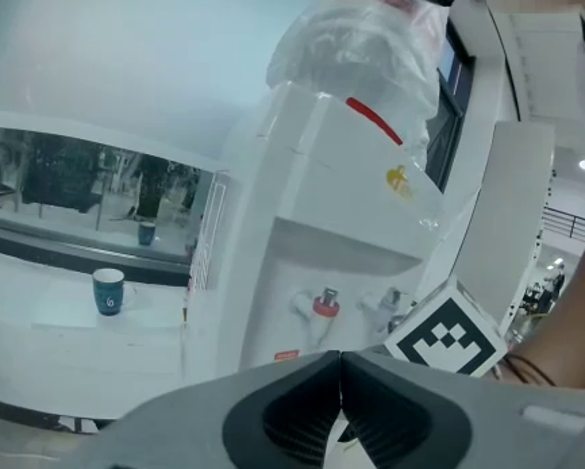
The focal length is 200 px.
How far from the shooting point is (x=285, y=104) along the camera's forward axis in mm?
134

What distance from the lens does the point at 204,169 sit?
0.690 m

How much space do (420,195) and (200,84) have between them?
759 millimetres

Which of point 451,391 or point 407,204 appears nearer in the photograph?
point 451,391

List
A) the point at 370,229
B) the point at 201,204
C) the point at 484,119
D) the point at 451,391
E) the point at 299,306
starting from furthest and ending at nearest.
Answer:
the point at 484,119 > the point at 201,204 > the point at 299,306 > the point at 370,229 > the point at 451,391

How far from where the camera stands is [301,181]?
5.87 inches

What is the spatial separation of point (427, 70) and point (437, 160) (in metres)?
1.351

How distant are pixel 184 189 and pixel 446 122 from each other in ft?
5.719

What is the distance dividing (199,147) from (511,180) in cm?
164.1

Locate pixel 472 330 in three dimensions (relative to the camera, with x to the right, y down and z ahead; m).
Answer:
(0.114, 0.063, 0.091)

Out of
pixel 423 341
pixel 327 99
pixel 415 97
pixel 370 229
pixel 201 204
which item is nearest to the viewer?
pixel 423 341

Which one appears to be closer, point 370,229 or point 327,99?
point 327,99

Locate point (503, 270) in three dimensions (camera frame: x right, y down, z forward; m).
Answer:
(1.184, 0.192, 0.765)

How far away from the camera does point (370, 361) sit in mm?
82

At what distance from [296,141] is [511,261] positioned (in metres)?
1.367

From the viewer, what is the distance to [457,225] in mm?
1065

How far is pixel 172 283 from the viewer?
25.79 inches

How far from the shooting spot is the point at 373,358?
8.5cm

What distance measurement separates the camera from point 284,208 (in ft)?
0.498

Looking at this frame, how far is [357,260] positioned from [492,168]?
4.787ft

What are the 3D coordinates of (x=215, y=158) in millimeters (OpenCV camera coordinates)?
(-270, -260, 696)

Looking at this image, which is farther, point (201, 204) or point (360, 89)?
point (201, 204)

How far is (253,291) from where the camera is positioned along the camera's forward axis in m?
0.163
